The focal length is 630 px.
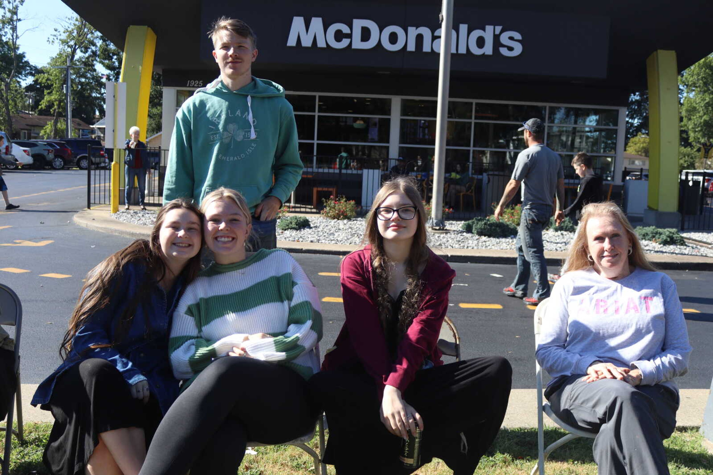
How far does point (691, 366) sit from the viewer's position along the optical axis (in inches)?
194

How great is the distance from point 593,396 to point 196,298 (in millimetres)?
1748

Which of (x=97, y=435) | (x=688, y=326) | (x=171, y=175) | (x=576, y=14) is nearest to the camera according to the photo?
(x=97, y=435)

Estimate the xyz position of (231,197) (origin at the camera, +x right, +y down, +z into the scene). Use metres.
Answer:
(-0.56, -0.18, 2.81)

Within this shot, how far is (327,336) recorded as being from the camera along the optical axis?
214 inches

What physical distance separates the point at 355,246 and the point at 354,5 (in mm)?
7427

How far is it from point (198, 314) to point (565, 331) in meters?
1.71

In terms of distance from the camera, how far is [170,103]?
20234 millimetres

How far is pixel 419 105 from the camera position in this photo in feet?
61.3

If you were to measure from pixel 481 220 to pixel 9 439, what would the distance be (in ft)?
33.6

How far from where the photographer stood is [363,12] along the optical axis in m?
15.1

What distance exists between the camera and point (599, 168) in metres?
18.8

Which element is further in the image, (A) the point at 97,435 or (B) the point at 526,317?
(B) the point at 526,317

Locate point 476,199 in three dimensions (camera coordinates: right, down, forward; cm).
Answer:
(350, -110, 1820)

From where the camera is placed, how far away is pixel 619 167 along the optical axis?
63.6 feet

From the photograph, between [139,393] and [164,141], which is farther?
[164,141]

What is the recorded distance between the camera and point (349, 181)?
17438 millimetres

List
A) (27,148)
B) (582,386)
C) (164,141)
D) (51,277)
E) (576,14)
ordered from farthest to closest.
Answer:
(27,148) → (164,141) → (576,14) → (51,277) → (582,386)

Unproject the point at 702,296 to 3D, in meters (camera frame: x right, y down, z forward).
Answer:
(4.32, 0.73, 7.80)

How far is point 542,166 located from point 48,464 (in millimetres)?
5749

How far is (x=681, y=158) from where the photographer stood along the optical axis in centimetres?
5744

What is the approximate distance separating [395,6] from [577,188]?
7147 millimetres

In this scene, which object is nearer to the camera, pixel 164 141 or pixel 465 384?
pixel 465 384
